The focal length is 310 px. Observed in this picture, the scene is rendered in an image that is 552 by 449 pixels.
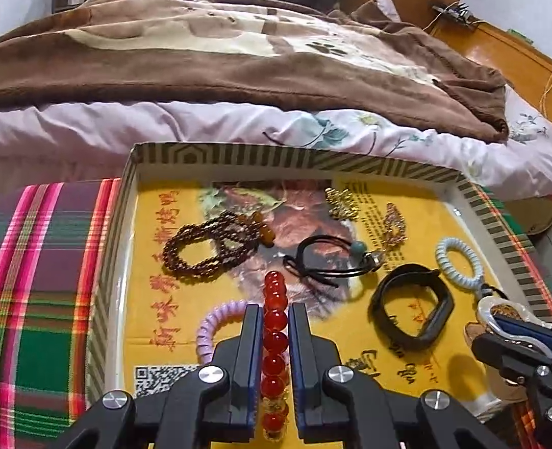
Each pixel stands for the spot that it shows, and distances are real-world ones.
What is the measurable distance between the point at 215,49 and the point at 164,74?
0.229 metres

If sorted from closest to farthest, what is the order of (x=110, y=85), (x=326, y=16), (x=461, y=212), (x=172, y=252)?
1. (x=172, y=252)
2. (x=461, y=212)
3. (x=110, y=85)
4. (x=326, y=16)

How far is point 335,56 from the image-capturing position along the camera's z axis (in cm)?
84.0

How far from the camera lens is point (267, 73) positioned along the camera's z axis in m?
0.583

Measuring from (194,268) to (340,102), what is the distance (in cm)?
46.7

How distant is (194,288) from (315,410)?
132 mm

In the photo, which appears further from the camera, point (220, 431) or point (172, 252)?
point (172, 252)

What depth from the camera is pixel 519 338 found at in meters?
0.128

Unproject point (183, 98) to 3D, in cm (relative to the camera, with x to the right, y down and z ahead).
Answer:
(-14.5, -19.8, 44.9)

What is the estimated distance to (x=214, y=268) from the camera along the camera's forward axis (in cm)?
19.2

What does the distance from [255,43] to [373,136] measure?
46.4 cm

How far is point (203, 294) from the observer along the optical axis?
0.182 metres

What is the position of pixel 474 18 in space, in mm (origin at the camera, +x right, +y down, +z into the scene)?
(1197, -1256, 1308)

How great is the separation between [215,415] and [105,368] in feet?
0.329

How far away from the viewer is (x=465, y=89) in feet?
2.989

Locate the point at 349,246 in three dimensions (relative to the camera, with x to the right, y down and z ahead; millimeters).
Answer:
(55, 17, 231)

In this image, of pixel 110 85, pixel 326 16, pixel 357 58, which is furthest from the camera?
pixel 326 16

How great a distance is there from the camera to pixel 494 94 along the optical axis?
2.976ft

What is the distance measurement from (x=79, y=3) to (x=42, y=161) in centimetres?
206.3

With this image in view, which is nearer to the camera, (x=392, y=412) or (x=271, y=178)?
(x=392, y=412)

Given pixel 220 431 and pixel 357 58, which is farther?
pixel 357 58

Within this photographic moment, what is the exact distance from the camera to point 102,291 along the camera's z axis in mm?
140

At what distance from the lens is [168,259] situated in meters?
0.191
